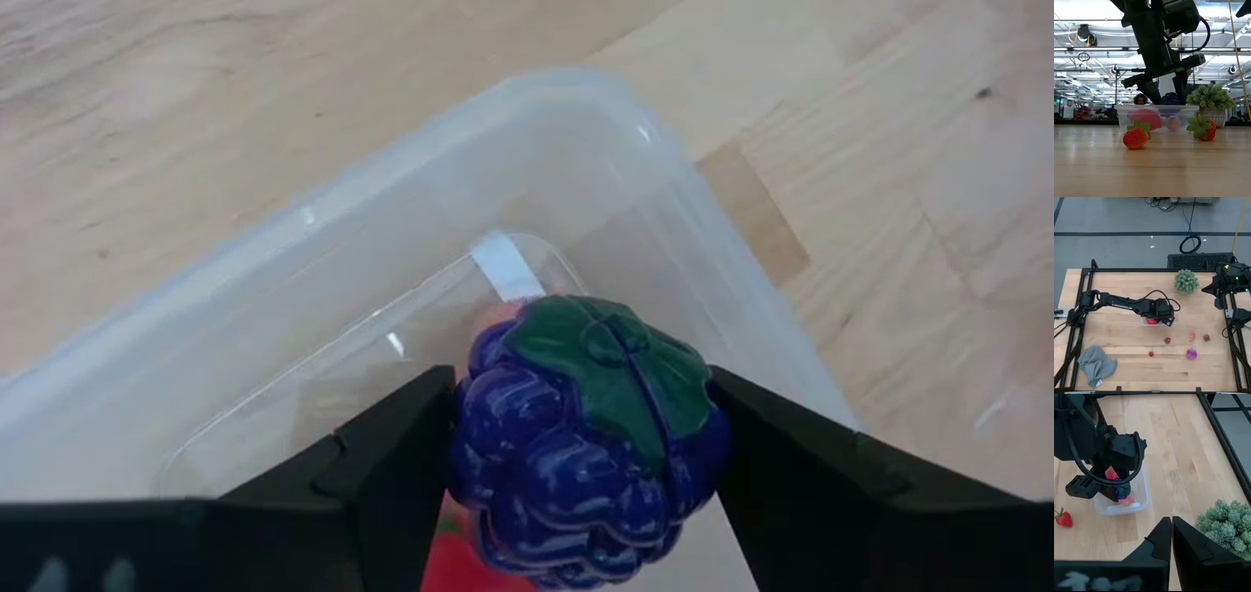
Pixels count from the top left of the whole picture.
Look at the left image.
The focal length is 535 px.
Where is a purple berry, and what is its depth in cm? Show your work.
Pixel: (585, 431)
Opposite edges: (453, 434), (717, 482)
Size in the image = √((717 - 453)² + (482 - 434)²) = 268 px
Real size ≈ 4.2 cm
Depth = focal length × real size / size in the image = 535 × 4.2 / 268 = 8.4 cm
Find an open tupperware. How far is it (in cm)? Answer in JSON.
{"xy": [248, 313], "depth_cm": 14.5}
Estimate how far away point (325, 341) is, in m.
0.148
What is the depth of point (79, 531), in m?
0.035
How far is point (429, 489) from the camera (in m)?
0.087
